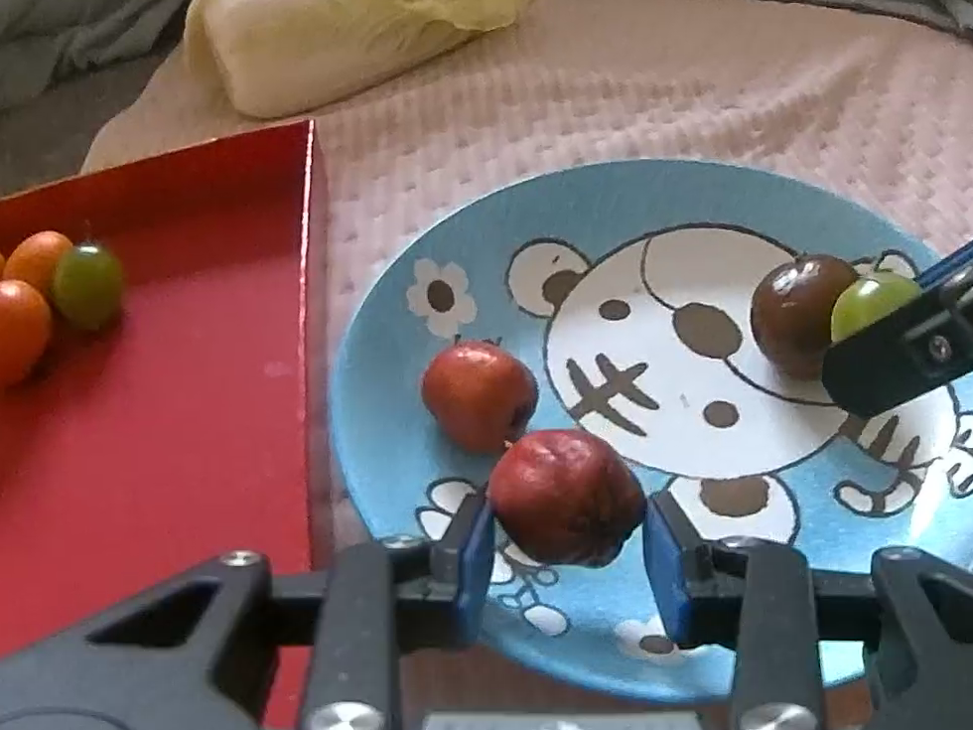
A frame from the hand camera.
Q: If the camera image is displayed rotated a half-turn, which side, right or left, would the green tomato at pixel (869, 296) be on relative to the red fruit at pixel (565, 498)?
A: Left.
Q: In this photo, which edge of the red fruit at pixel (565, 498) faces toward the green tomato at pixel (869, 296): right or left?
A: Right.
